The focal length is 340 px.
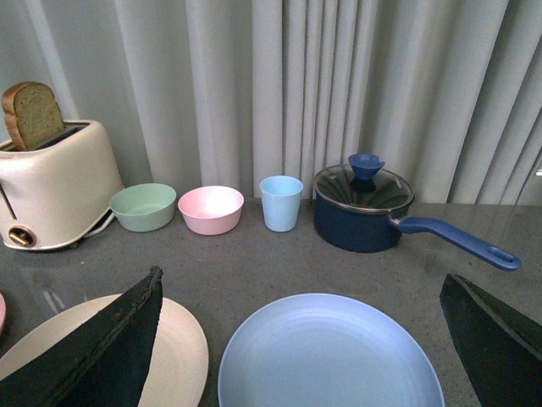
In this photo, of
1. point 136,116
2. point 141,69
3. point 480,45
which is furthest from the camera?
point 136,116

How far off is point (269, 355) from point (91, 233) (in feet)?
1.314

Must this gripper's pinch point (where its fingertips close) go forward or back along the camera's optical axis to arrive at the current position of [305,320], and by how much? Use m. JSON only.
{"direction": "forward", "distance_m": 0.319}

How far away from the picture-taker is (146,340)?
8.9cm

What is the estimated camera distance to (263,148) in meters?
0.654

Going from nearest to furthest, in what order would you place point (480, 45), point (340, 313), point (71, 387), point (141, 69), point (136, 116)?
point (71, 387) → point (340, 313) → point (480, 45) → point (141, 69) → point (136, 116)

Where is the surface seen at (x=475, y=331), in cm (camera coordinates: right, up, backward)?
(5.2, -3.1, -8.5)

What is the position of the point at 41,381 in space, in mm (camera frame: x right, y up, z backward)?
(-42, -31, -60)

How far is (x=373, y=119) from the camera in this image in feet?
2.114

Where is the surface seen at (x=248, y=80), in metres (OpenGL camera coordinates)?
(-0.042, 0.232, -0.616)

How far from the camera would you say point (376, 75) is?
0.598 m

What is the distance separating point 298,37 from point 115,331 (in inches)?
21.89

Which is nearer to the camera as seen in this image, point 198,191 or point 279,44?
point 279,44

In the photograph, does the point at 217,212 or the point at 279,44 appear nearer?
the point at 279,44

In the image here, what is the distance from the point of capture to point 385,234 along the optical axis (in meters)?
0.542

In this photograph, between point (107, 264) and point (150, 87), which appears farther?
point (150, 87)

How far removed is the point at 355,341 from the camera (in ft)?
1.320

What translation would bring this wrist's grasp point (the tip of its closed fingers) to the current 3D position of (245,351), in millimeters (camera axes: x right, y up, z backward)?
(-37, -138, -274)

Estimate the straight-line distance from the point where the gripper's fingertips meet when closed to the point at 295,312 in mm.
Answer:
340

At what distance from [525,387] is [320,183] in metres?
0.521

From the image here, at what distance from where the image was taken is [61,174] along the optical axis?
0.515m

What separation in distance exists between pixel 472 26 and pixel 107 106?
65.9 cm

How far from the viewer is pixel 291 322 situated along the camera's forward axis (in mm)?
416

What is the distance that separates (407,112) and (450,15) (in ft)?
0.520

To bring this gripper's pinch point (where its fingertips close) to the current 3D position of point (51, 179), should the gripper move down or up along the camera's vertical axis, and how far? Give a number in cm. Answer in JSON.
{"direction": "up", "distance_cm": 6.5}

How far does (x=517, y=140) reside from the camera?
616 millimetres

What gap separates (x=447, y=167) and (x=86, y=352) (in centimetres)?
71.2
